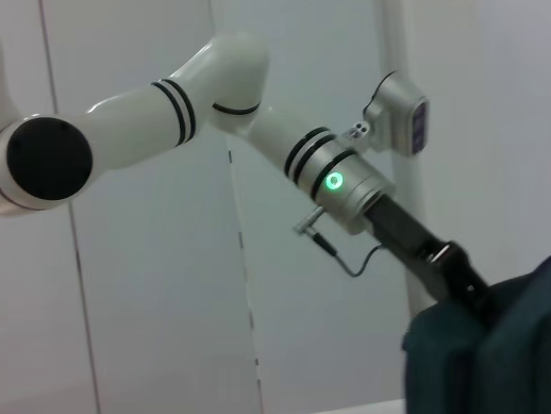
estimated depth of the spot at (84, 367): 1.40 m.
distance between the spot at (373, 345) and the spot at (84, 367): 0.63 m.
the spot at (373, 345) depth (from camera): 1.39 m.
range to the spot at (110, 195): 1.38 m.
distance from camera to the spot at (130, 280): 1.39 m.
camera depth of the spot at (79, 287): 1.39 m.
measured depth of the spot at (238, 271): 1.40 m.
